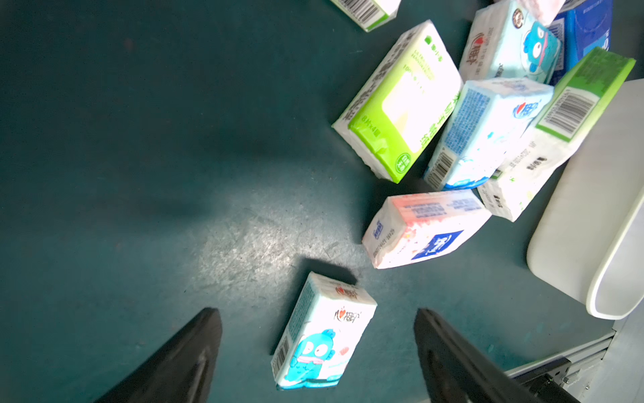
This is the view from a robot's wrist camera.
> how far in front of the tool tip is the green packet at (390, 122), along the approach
roughly 68mm
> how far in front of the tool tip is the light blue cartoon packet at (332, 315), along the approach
roughly 38mm
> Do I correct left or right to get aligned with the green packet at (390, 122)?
right
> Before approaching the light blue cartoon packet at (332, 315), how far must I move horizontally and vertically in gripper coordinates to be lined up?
right 8mm; down 46mm
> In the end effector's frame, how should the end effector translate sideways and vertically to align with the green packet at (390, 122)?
right 39mm; up 66mm
